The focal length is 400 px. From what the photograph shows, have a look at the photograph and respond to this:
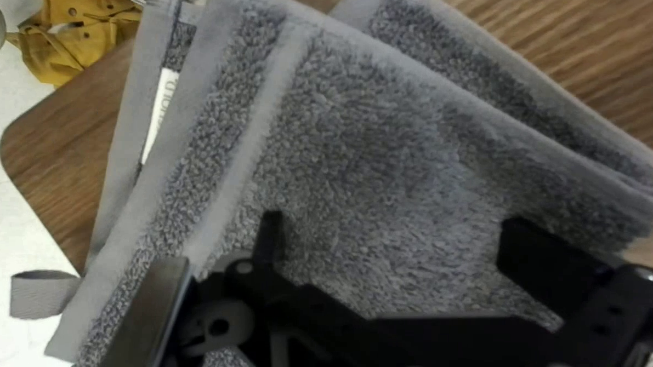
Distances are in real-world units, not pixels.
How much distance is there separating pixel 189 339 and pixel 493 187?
0.112 metres

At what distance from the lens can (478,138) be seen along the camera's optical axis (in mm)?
140

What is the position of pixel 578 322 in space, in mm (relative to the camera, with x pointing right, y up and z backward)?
(54, -30, -87)

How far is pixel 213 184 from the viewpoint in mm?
159

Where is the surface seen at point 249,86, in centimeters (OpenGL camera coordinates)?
(-2.9, 3.6, -15.0)

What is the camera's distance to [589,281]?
10.0 cm

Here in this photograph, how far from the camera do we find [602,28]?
0.139 meters

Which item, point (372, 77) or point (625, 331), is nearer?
point (625, 331)

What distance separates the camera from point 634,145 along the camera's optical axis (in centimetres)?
13.8

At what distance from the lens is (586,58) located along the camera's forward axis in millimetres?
142

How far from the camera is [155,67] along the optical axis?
6.16 inches

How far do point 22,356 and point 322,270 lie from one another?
1.230 metres

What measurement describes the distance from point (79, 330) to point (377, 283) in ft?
0.433

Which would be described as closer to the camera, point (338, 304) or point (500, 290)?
point (338, 304)

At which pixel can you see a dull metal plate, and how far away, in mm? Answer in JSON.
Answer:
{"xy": [146, 317], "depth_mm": 94}

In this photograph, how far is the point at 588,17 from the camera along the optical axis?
0.139m

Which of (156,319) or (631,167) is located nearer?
(156,319)

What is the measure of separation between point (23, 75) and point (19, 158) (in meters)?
0.902
